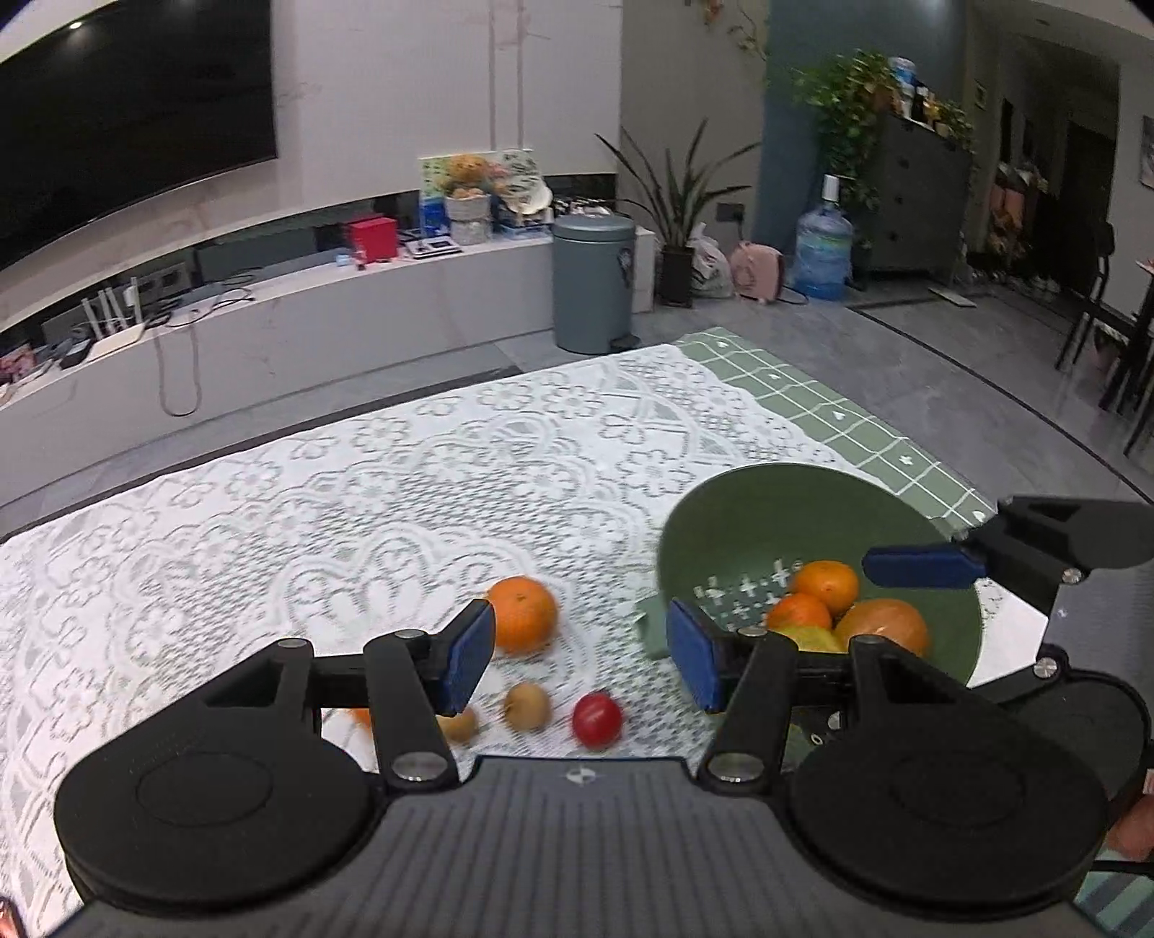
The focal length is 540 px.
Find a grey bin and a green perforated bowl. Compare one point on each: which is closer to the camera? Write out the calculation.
Grey bin: pixel (595, 249), depth ≈ 142.2 cm
Green perforated bowl: pixel (735, 539), depth ≈ 34.9 cm
Depths: 34.9 < 142.2
Closer: green perforated bowl
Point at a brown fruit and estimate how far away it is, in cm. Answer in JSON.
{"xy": [895, 620], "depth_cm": 25.6}
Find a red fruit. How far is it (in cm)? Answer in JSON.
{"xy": [598, 718], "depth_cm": 26.3}
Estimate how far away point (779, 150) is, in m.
2.02
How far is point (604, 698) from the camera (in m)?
0.27
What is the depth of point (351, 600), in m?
0.35
